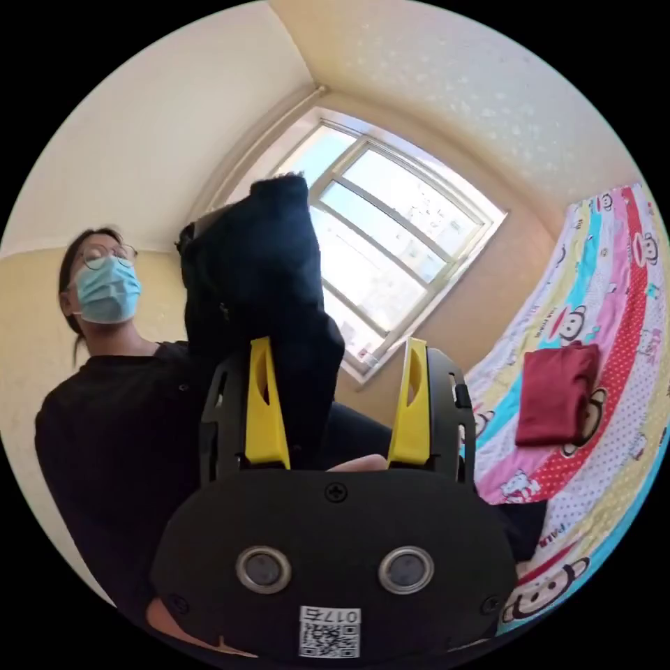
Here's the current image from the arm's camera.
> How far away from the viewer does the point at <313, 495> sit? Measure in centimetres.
4.3 centimetres
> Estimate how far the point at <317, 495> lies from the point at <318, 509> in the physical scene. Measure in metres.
0.004 metres
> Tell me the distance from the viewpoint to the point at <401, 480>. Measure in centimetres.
4.6 centimetres
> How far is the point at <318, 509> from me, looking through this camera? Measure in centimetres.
4.0 centimetres
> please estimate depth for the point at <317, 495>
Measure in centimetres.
4.4 centimetres
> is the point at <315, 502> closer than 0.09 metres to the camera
Yes
